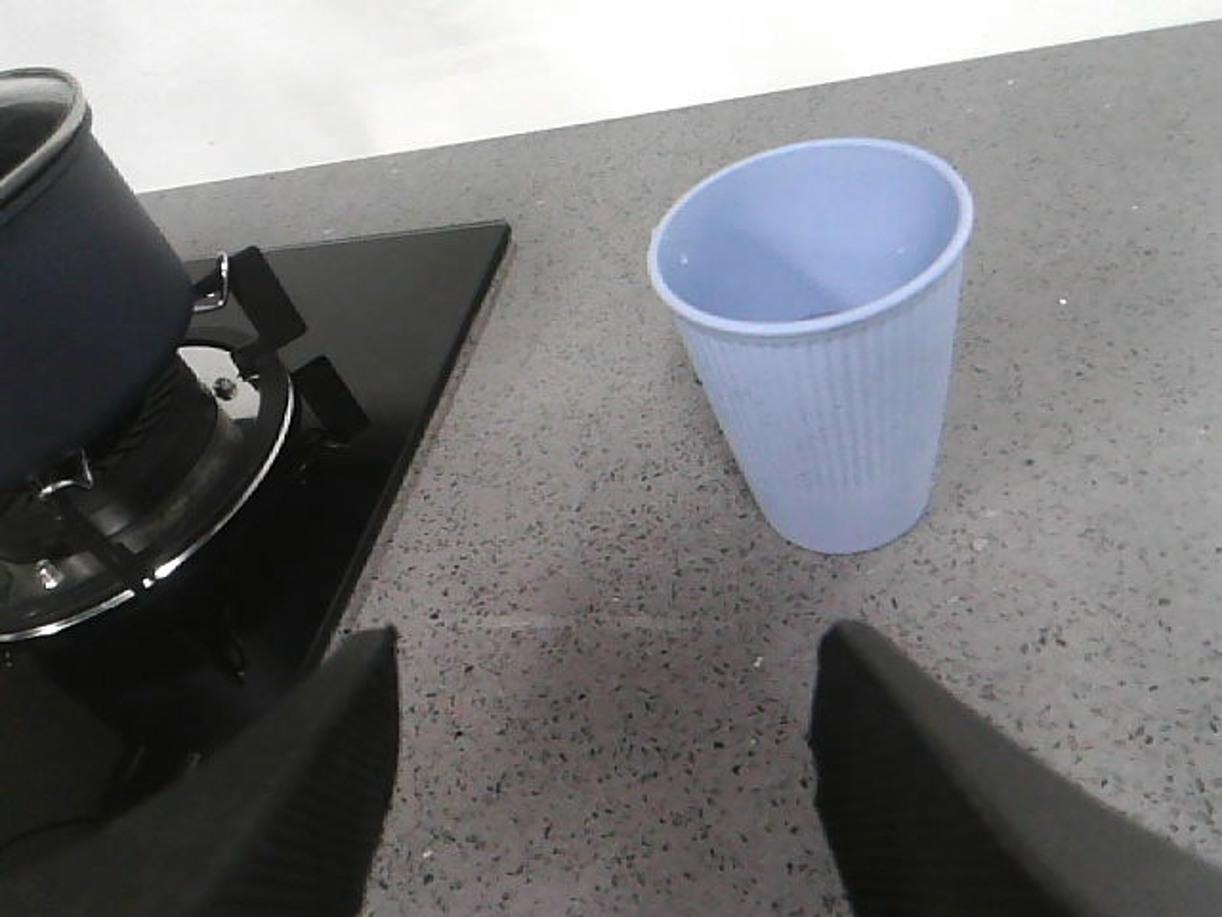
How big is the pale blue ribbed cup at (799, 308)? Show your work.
Physical size ~ 11.7 cm
Edges: (768, 520), (824, 140)
Size in the image = sqrt((824 - 768)**2 + (520 - 140)**2) = 384 px
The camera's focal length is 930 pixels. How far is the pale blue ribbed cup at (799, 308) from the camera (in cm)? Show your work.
Distance from the camera = focal length * physical size / size in the image = 930 * 11.7 / 384 = 28.3 cm
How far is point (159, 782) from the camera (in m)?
0.307
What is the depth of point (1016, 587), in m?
0.277
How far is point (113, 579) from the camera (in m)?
0.371
